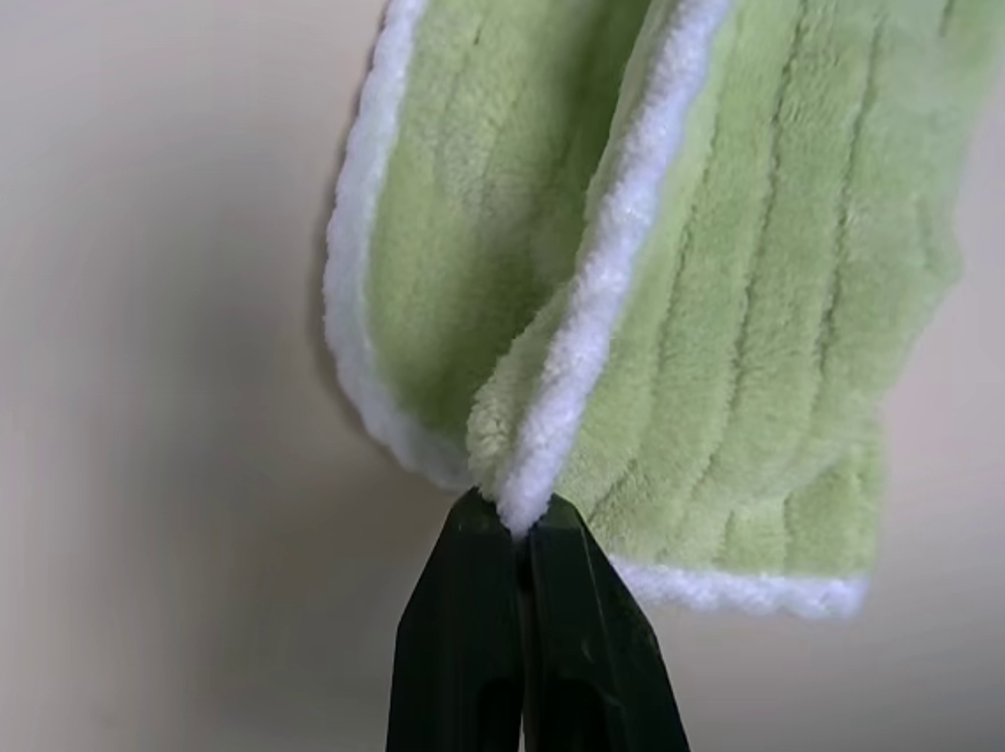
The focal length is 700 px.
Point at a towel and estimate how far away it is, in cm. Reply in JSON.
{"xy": [590, 360], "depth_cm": 10.1}
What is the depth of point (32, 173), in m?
0.163
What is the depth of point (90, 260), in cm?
16.4
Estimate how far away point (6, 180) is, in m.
0.163
